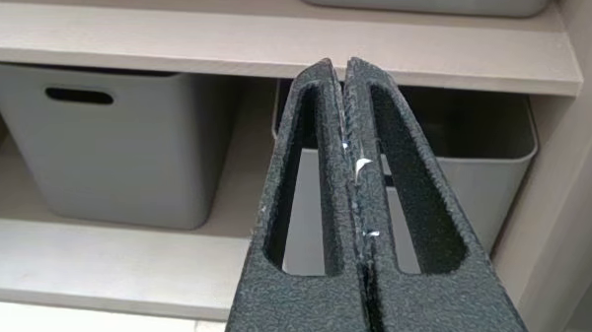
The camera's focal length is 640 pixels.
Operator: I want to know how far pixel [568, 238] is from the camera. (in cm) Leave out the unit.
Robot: 56
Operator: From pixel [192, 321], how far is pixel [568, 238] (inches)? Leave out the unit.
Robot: 19
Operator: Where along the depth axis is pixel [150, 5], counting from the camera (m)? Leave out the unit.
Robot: 0.57
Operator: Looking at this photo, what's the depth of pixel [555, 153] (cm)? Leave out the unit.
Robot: 55
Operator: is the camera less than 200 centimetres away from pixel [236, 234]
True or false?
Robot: True.
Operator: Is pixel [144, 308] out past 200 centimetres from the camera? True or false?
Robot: False.
